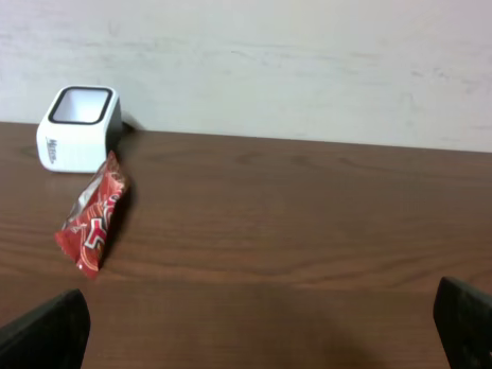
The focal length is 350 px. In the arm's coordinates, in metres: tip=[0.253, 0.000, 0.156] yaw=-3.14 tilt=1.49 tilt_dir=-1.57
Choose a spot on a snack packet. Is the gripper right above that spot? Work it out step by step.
Snack packet: at (81, 238)
Going straight down, the gripper lands: below the image
Offset right in the image ≈ -0.153 m
Offset up in the image ≈ 0.188 m
Image right, in the arm's axes = (cos(yaw), sin(yaw)) = (cos(-3.14), sin(-3.14)) = (-1.000, -0.002)
Image up, in the arm's axes = (-sin(yaw), cos(yaw)) = (0.002, -1.000)
Move = offset right × image right + offset up × image up = -0.153 × (-1.000, -0.002) + 0.188 × (0.002, -1.000) = (0.153, -0.188) m
Target = tip + move = (0.253, 0.000) + (0.153, -0.188) = (0.406, -0.188) m
Distance to move = √(0.153² + (-0.188)²) = 0.242 m
Lined up (within 0.02 m)? 0.242 ≥ 0.02, so no
